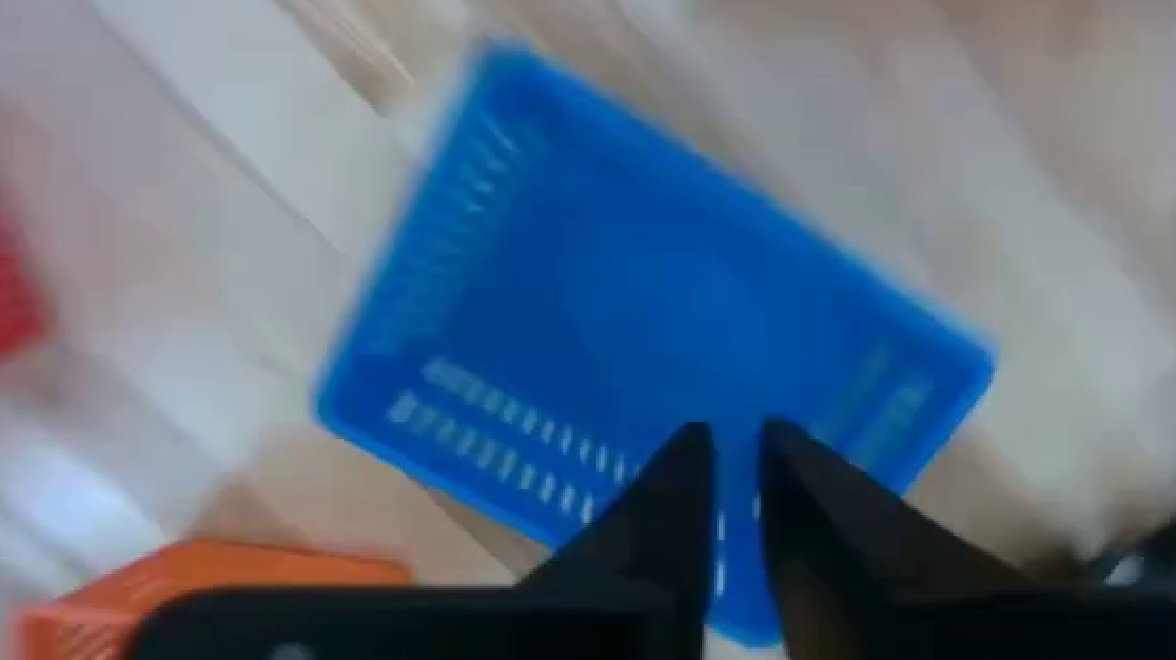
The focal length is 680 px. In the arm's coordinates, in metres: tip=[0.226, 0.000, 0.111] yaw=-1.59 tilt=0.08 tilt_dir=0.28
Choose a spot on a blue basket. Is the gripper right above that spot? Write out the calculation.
Blue basket: pixel (605, 304)
Spot straight below the gripper: (711, 257)
Gap right in the picture ≈ -0.043 m
Gap up in the picture ≈ -0.020 m
Picture right, in the arm's axes = (cos(yaw), sin(yaw)) = (cos(-1.59), sin(-1.59)) = (-0.019, -1.000)
Picture up, in the arm's axes = (-sin(yaw), cos(yaw)) = (1.000, -0.019)
Move = gap right × picture right + gap up × picture up = -0.043 × (-0.019, -1.000) + (-0.020) × (1.000, -0.019) = (-0.019, 0.043) m
New position = tip + move = (0.226, 0.000) + (-0.019, 0.043) = (0.207, 0.043) m
Distance to move = √((-0.019)² + 0.043²) = 0.047 m
Lined up (within 0.02 m)? 0.047 ≥ 0.02, so no
